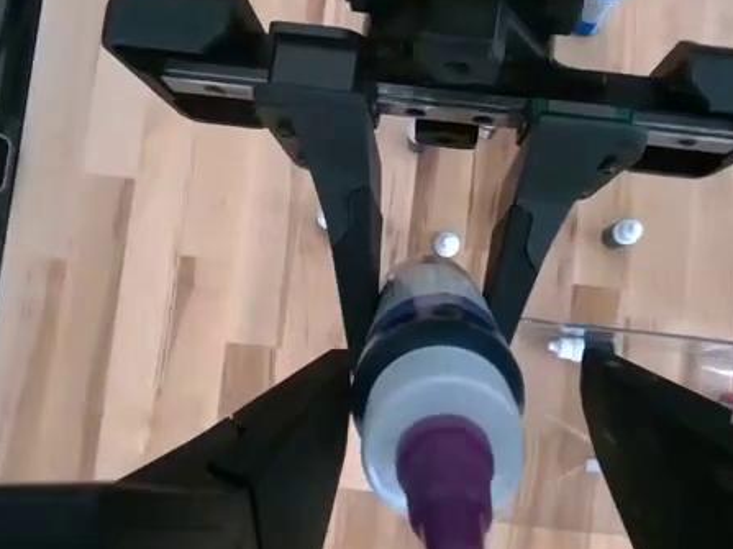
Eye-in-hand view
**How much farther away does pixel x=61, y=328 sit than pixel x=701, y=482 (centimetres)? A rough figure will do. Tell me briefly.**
I'd say 39 cm.

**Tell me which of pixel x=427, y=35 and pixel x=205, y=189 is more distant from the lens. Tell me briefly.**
I think pixel x=205, y=189.

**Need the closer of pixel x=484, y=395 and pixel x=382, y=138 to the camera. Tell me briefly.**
Looks like pixel x=484, y=395.

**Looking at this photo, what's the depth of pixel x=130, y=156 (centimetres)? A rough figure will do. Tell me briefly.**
45 cm.

